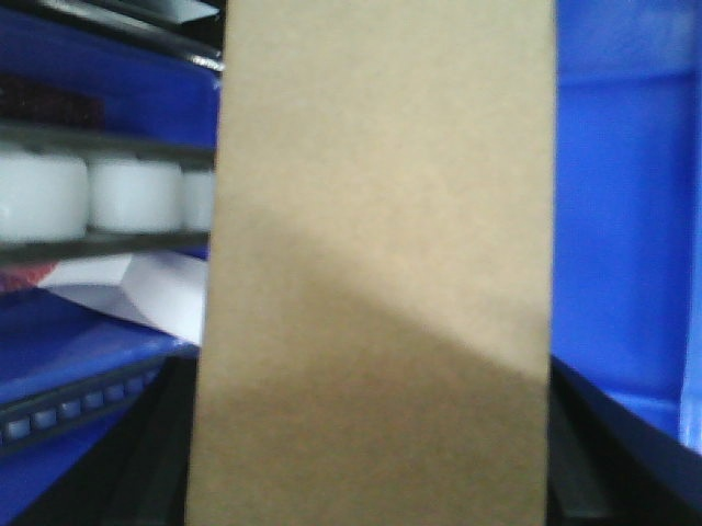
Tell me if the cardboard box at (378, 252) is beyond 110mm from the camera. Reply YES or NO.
NO

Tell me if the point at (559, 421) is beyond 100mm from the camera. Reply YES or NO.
NO

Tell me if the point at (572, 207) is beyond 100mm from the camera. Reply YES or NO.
YES

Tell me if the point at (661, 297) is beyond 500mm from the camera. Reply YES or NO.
NO

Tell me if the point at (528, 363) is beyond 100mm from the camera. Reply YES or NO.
NO

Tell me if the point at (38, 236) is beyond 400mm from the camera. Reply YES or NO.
NO

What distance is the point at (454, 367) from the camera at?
about 77mm

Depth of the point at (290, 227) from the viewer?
about 80mm

